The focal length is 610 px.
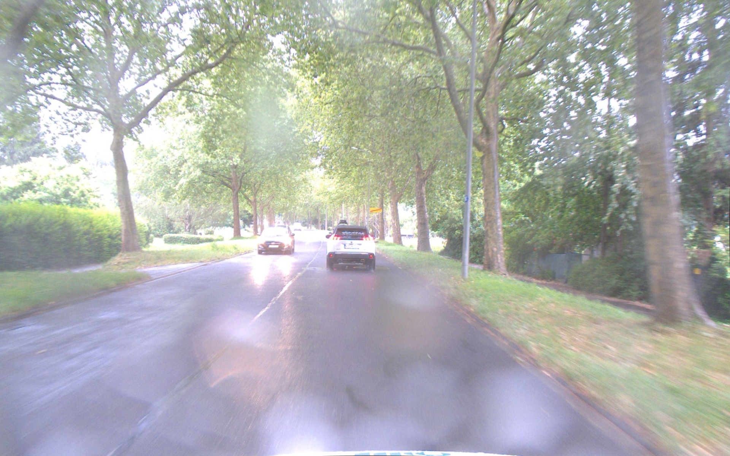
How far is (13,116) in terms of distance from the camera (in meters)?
24.8

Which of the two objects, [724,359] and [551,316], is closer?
[724,359]

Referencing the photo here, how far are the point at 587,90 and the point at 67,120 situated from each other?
64.3ft

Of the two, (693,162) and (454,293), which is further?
(693,162)

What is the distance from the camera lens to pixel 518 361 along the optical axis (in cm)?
710

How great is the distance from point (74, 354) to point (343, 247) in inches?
559

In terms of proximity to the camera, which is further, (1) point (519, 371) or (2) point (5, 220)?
(2) point (5, 220)

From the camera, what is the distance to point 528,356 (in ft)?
24.2

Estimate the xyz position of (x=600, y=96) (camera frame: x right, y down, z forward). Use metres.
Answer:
(6.00, -3.19, 16.05)

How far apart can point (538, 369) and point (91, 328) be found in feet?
20.4

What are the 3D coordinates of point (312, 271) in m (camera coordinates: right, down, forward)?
(-1.99, 1.55, 21.07)

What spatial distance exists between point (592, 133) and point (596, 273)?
24.1 feet

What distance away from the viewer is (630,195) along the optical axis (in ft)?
74.9

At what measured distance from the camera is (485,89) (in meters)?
19.3

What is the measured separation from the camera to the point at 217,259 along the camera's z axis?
25.5 meters

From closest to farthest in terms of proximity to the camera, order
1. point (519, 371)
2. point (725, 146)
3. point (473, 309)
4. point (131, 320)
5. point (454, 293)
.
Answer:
point (519, 371) → point (131, 320) → point (473, 309) → point (454, 293) → point (725, 146)

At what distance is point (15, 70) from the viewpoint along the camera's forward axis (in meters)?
16.2

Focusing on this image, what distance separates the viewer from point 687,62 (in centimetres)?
1130

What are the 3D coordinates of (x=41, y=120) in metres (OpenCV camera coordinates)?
(-15.02, -4.52, 27.98)

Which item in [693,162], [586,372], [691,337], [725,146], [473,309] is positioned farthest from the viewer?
[693,162]

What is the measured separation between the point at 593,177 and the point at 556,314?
1172 centimetres

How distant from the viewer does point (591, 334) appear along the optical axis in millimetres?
8106

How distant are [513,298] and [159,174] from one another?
4359 cm
